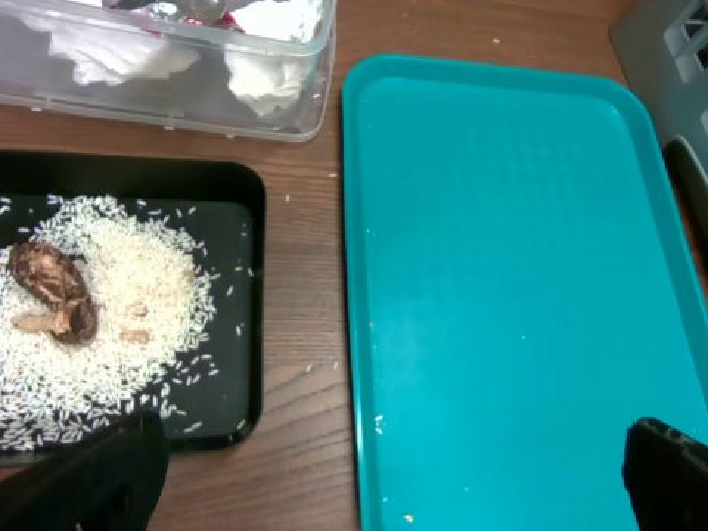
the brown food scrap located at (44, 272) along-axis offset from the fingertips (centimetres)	19
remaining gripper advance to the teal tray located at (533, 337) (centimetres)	24
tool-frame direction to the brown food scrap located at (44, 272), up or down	down
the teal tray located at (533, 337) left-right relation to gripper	right
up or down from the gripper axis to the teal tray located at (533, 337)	down
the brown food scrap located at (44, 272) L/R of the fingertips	left
